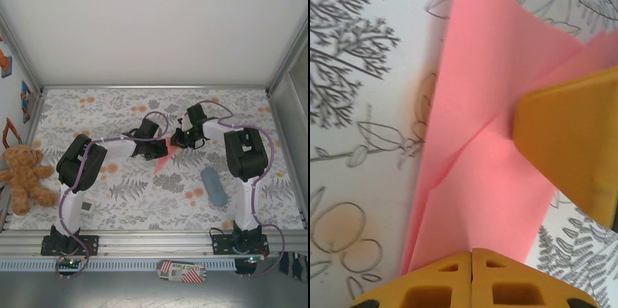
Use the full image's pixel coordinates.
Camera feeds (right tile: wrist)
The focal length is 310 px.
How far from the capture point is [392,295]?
6.5 centimetres

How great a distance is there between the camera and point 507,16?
9.1cm

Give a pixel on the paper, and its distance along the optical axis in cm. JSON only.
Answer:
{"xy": [485, 120], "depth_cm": 9.1}

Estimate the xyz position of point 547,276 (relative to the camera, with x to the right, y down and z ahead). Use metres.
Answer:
(0.020, 0.029, 0.073)

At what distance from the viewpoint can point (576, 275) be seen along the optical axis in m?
0.13

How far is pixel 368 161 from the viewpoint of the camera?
0.07 metres

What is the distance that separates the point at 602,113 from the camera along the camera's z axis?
6.6cm

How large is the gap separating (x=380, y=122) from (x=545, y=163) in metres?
0.04

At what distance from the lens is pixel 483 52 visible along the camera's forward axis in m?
0.09

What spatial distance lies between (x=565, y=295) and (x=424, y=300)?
33 millimetres

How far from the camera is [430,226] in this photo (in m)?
0.09

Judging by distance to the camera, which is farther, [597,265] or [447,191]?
[597,265]

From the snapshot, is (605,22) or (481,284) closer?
(481,284)

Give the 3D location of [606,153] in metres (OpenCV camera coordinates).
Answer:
(0.032, 0.000, 0.067)

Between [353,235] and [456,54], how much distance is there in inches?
2.13

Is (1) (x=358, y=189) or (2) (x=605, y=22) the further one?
(2) (x=605, y=22)

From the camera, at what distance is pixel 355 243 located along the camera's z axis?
0.07 meters

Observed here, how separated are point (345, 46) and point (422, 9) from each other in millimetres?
22
